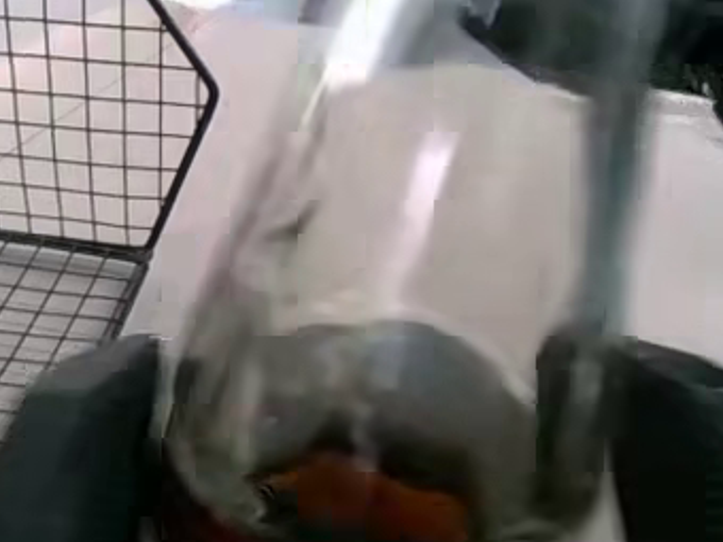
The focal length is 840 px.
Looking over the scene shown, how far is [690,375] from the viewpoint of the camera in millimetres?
84

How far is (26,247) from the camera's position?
323 millimetres

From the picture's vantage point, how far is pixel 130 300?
0.296 m

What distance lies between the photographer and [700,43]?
145 mm

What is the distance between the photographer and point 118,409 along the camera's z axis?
0.079m
